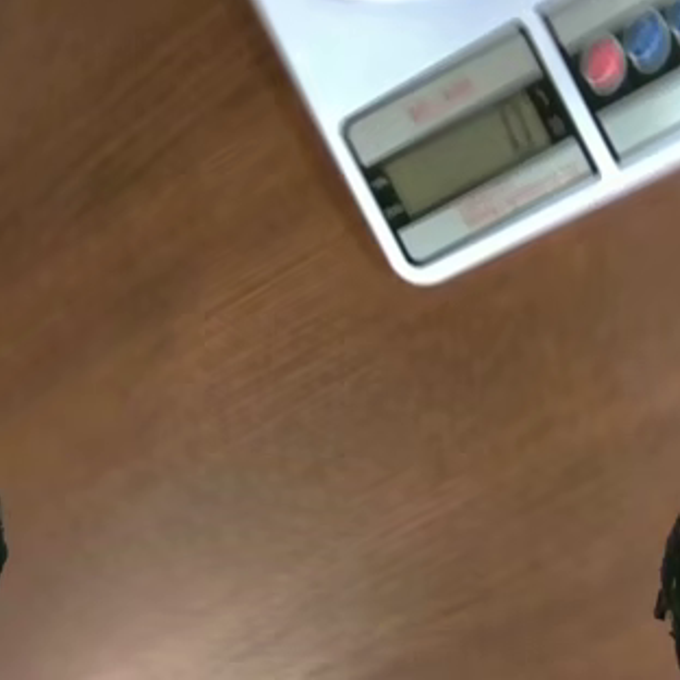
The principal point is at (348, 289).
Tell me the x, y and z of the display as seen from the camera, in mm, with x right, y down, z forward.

(51, -50, 231)

